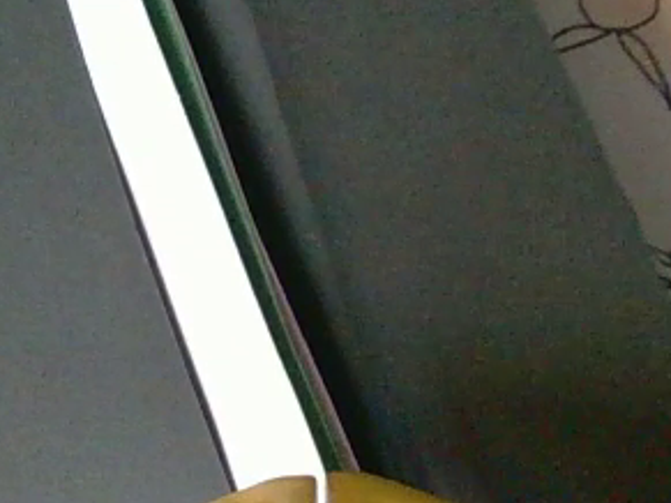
Prompt: How far does the camera sit from the surface at (151, 141) in cm? No need to be exact.
Response: 10 centimetres

Prompt: what depth is the surface at (213, 169) at
(Unit: cm) No need to be exact.
Response: 10 centimetres

Prompt: Please tell me the depth of the surface at (501, 448) as seen from the camera. (Unit: cm) No need to be exact.
Response: 9 centimetres

Prompt: Does the gap between the lens and the surface at (619, 72) exceed 9.8 centimetres? Reply YES or NO.
Response: NO

